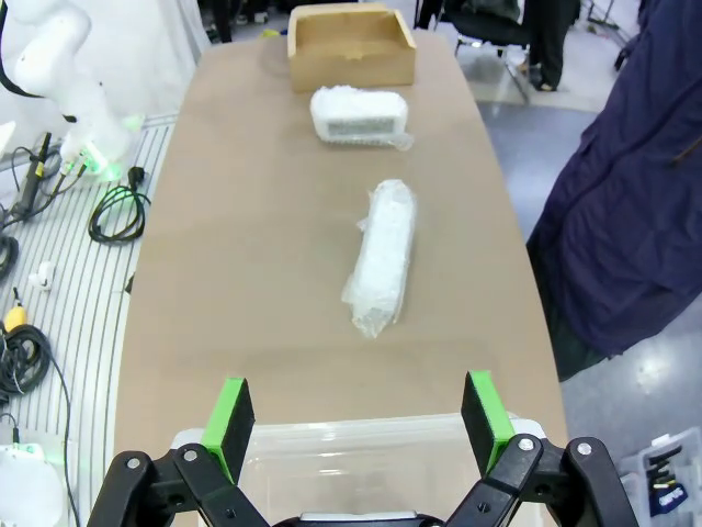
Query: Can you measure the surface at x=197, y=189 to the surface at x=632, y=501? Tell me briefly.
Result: The distance is about 1.63 meters.
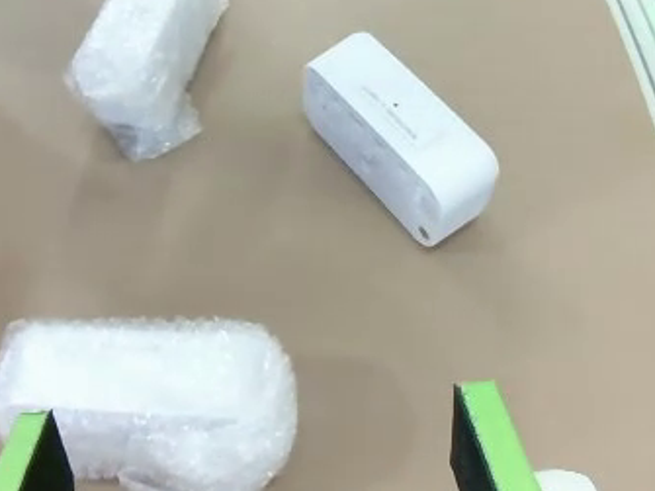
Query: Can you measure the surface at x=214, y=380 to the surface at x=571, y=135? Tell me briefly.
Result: The distance is about 0.33 meters.
